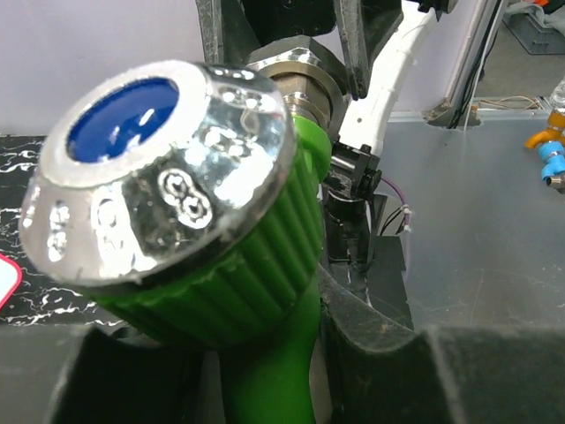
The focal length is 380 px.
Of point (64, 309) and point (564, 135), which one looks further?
point (564, 135)

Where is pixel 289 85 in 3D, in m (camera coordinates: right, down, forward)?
(0.002, -0.041, 0.124)

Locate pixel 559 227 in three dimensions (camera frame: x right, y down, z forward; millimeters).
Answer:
(447, 25, 619)

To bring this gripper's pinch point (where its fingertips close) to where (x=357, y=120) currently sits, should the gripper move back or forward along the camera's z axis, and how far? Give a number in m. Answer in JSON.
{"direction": "forward", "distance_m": 0.372}

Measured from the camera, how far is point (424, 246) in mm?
598

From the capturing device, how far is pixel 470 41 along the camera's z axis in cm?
68.8

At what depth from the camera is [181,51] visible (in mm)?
720

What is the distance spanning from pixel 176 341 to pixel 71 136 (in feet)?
0.13

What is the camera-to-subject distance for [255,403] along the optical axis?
8.1 cm

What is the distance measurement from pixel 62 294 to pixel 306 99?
570 millimetres

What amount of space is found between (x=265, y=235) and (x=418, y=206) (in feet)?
2.09

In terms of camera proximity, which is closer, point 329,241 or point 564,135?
point 329,241

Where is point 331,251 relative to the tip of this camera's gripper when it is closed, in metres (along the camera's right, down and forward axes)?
(0.081, 0.041, 0.439)

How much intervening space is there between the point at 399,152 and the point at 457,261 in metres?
0.26

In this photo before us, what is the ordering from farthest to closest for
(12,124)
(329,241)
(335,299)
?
(12,124)
(329,241)
(335,299)

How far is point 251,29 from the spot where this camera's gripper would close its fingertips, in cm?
10.8

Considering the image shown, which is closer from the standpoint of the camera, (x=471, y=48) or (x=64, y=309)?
(x=64, y=309)

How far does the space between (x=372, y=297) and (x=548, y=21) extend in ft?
9.09

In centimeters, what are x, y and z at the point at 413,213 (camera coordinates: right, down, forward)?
(21.9, 0.2, 64.3)

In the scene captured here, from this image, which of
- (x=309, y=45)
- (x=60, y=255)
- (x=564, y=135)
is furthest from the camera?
(x=564, y=135)

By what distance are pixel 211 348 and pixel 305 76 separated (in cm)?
9.1

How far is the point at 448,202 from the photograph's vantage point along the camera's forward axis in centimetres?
65.7

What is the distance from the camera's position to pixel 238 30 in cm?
15.7

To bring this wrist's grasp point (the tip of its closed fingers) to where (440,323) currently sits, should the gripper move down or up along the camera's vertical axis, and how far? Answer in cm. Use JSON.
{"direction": "down", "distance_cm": 13.1}

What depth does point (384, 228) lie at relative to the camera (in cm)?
62.2

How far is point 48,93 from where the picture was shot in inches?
30.81

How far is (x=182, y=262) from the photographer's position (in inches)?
2.11
